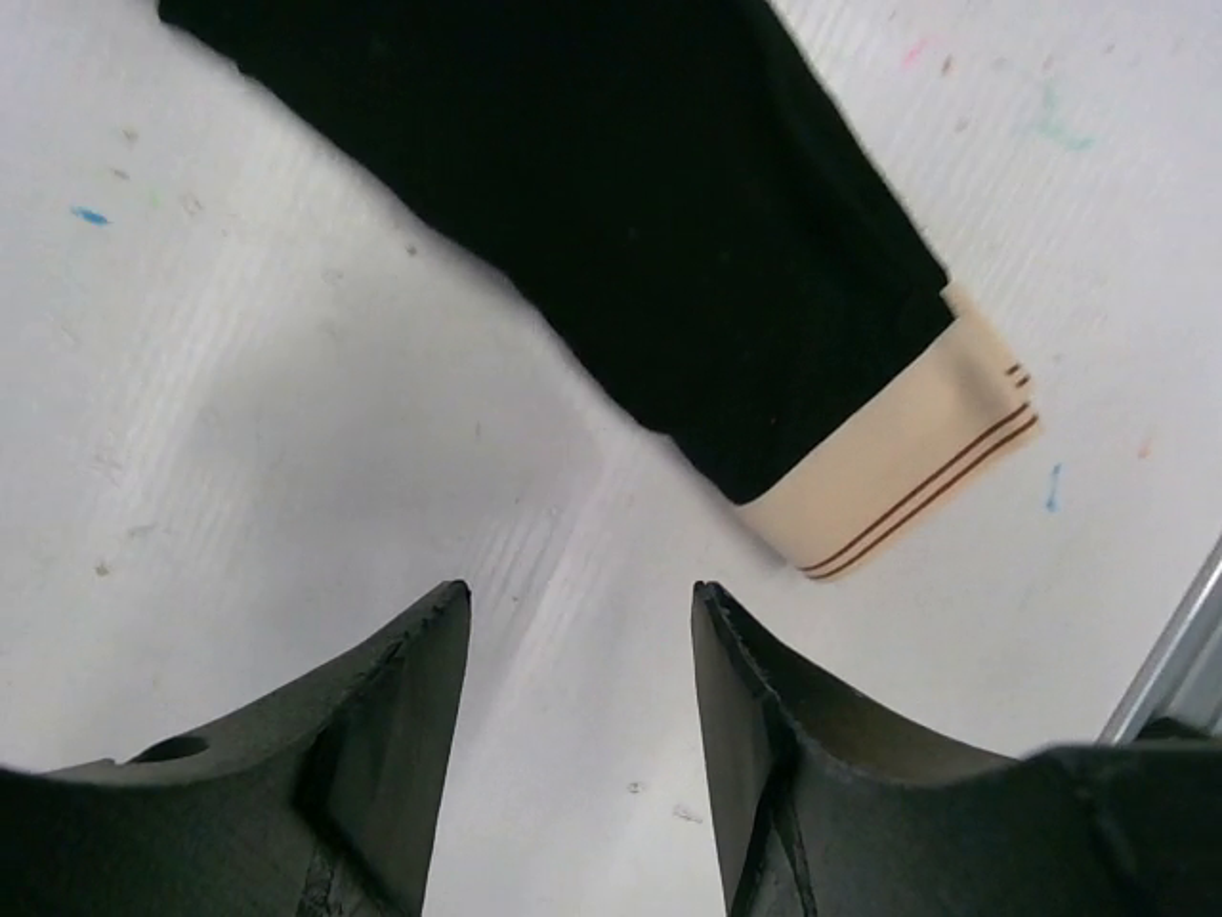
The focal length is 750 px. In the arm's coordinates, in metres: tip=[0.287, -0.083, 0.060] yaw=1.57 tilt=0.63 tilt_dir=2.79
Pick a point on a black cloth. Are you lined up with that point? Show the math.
Black cloth: pixel (646, 157)
Spot straight below the gripper: (546, 514)
Gap right in the image ≈ 0.024 m
Gap up in the image ≈ 0.086 m
Image right, in the arm's axes = (cos(yaw), sin(yaw)) = (cos(1.57), sin(1.57)) = (0.001, 1.000)
Image up, in the arm's axes = (-sin(yaw), cos(yaw)) = (-1.000, 0.001)
Move = gap right · image right + gap up · image up = 0.024 · (0.001, 1.000) + 0.086 · (-1.000, 0.001) = (-0.086, 0.024) m
Goal = tip + move = (0.287, -0.083) + (-0.086, 0.024) = (0.201, -0.059) m
Distance to move = √((-0.086)² + 0.024²) = 0.089 m
Lined up (within 0.02 m)? 0.089 ≥ 0.02, so no
